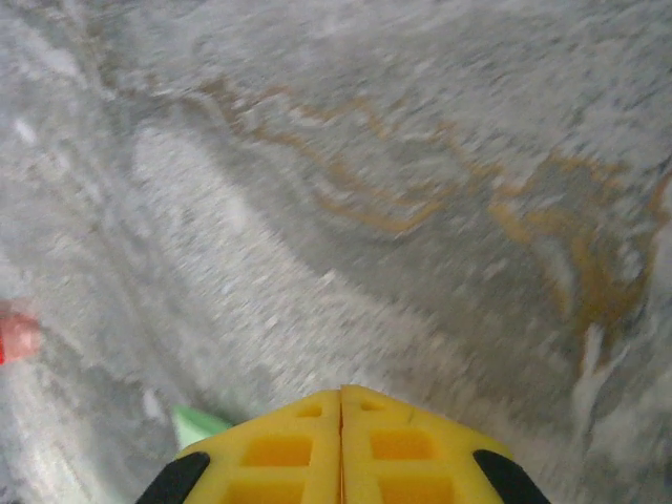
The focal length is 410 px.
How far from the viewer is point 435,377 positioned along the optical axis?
9.2 cm

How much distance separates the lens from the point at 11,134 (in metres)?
0.259

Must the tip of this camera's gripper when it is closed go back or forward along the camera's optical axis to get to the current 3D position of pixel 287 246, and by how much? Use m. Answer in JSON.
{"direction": "forward", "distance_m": 0.021}

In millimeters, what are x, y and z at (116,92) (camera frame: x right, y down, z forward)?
(-87, -63, 160)

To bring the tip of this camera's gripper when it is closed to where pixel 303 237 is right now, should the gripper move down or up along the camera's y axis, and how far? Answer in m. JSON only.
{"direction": "up", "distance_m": 0.039}

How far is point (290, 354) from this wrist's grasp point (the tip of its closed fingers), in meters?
0.034

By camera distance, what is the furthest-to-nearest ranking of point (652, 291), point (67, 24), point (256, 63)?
1. point (67, 24)
2. point (256, 63)
3. point (652, 291)

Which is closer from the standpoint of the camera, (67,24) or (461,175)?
(461,175)

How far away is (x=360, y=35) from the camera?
0.087 meters

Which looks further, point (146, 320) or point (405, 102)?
point (146, 320)

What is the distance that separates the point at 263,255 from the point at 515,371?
0.074 metres

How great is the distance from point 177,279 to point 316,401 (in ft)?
0.315

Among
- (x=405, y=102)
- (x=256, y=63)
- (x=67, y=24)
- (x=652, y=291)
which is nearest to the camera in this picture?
(x=652, y=291)

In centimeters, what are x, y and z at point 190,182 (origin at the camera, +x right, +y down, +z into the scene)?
(-5.0, -2.4, 13.9)

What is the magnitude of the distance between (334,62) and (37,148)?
0.727 feet

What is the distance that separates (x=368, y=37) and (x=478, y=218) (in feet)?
0.146

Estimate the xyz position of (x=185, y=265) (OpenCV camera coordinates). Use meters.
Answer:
(-0.056, 0.005, 0.152)

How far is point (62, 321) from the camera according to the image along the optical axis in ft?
0.878

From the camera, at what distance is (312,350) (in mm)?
116

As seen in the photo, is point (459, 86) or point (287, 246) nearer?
point (459, 86)

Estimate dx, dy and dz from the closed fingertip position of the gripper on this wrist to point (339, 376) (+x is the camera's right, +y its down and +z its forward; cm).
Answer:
(0.0, -0.2, 1.8)

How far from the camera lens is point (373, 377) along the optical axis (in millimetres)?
104

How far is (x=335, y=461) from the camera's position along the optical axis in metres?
0.062

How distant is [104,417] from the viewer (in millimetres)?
251

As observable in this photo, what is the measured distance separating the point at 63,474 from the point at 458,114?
443 millimetres

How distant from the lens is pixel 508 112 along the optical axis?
0.071 m
